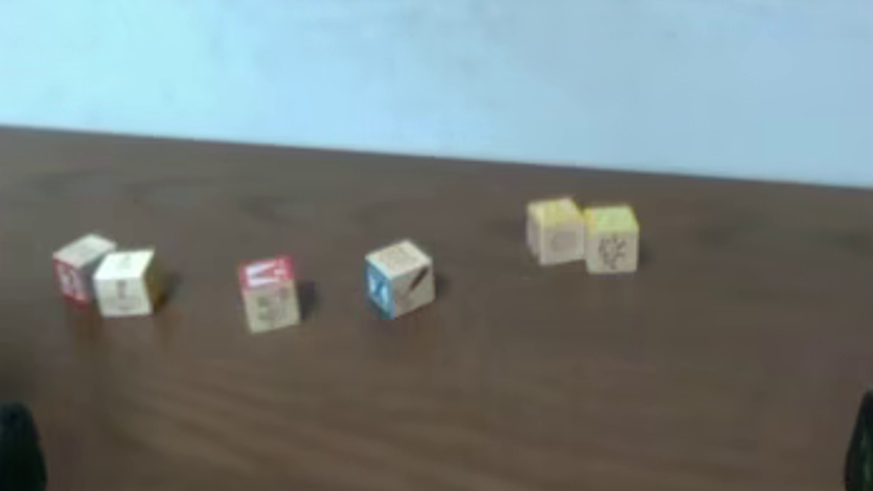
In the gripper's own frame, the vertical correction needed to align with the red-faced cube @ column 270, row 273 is 18.2 cm down.
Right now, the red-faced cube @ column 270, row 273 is 39.0 cm from the gripper tips.
